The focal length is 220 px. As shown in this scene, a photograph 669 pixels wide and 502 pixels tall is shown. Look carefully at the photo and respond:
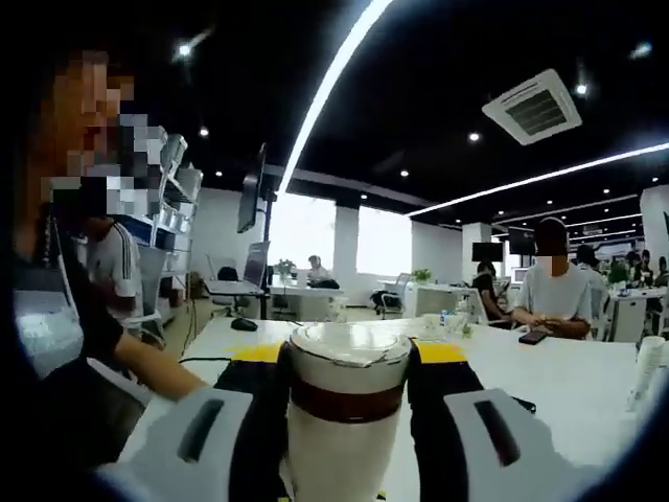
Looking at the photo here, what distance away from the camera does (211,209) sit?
405.7cm

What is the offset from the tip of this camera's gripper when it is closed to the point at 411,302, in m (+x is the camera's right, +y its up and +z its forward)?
(1.137, -0.965, 3.499)

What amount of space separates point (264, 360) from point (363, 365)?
42mm

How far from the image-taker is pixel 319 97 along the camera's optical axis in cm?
192.3

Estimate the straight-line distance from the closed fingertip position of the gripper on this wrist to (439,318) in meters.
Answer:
0.830

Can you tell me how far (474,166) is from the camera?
10.390 feet

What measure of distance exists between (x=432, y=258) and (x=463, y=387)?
5.648m

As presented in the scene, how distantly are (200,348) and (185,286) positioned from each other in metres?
3.449

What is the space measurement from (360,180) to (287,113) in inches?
86.10

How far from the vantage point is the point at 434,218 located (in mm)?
5369

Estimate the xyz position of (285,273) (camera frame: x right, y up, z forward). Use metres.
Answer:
(-0.812, -0.402, 2.927)

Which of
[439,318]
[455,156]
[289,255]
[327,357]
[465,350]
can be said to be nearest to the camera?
[327,357]

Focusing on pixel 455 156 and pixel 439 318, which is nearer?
pixel 439 318

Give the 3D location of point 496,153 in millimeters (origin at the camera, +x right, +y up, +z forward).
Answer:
(2329, 1406, 2613)

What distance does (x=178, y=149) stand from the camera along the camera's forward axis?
1.764m

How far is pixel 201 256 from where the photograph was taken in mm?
3828

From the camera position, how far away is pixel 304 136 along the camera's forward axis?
2.560 meters

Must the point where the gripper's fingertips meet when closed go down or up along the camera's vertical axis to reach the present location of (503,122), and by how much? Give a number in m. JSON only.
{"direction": "up", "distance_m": 1.349}

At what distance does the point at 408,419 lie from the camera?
11.01 inches

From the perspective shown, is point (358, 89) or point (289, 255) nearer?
point (358, 89)

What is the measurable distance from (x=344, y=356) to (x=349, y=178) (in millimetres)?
4399

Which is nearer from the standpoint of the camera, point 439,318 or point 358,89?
point 439,318

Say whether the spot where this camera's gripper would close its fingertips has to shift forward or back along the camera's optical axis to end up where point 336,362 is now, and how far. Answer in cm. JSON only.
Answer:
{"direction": "back", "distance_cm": 4.8}

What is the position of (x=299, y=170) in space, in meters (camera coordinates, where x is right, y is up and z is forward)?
(-0.867, 1.385, 3.960)

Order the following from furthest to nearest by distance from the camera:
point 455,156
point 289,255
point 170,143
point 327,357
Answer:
point 289,255, point 455,156, point 170,143, point 327,357

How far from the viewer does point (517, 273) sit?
2.303 meters

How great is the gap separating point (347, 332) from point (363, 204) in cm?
520.5
